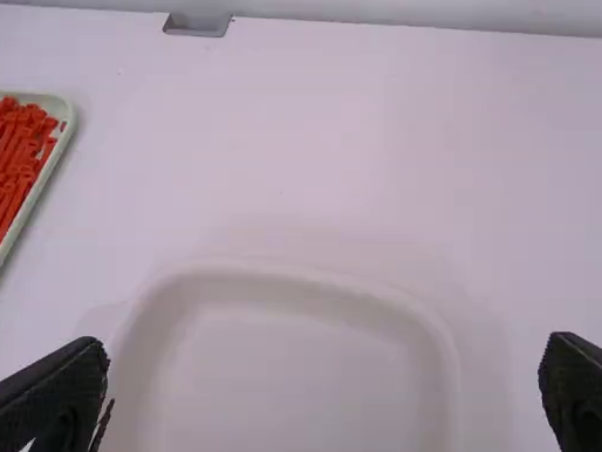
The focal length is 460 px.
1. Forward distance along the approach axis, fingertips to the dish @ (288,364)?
Roughly 13.3 cm
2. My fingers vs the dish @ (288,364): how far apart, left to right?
2.2 cm to the left
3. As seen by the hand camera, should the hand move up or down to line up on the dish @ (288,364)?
Down
